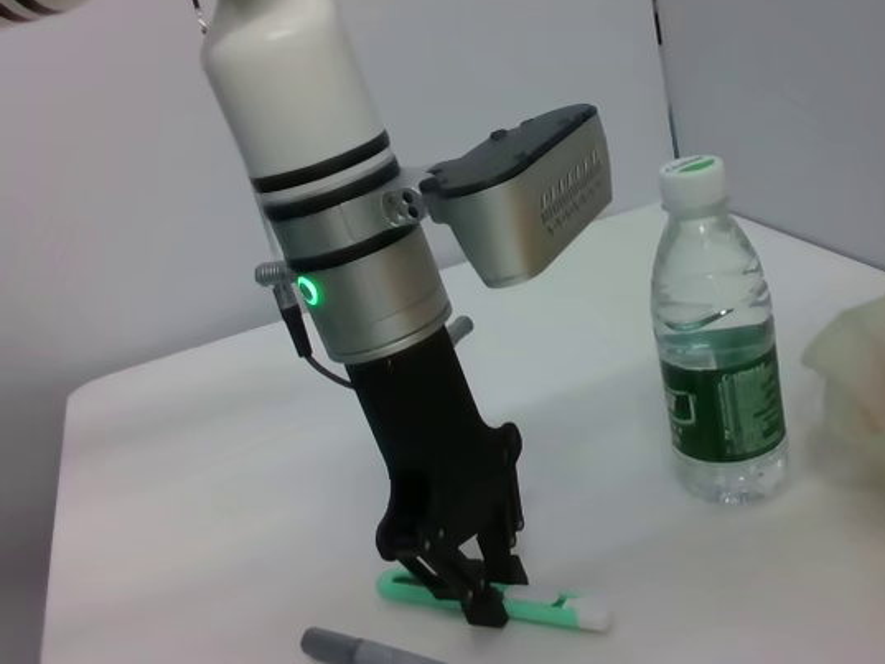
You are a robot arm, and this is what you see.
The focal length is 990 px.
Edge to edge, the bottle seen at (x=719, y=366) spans 57 millimeters.
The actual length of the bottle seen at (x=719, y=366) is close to 178 millimeters.
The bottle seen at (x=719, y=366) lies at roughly 482 millimeters from the camera.
